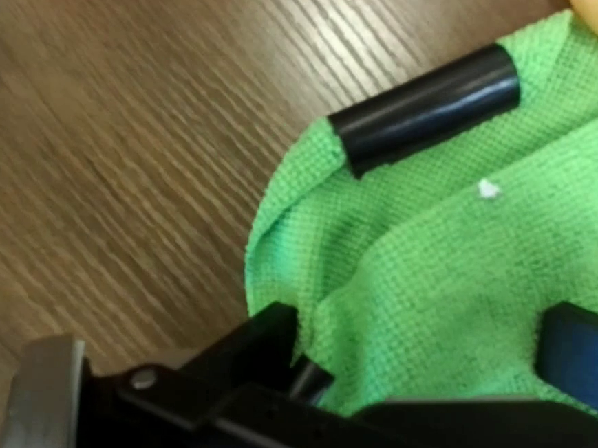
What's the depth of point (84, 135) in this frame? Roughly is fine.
~0.16 meters
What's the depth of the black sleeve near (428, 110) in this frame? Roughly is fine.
~0.14 meters
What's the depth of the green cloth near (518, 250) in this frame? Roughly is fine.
~0.14 meters
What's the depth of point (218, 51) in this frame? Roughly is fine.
~0.16 meters
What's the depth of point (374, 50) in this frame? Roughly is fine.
~0.15 meters
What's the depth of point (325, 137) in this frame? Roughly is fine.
~0.14 meters
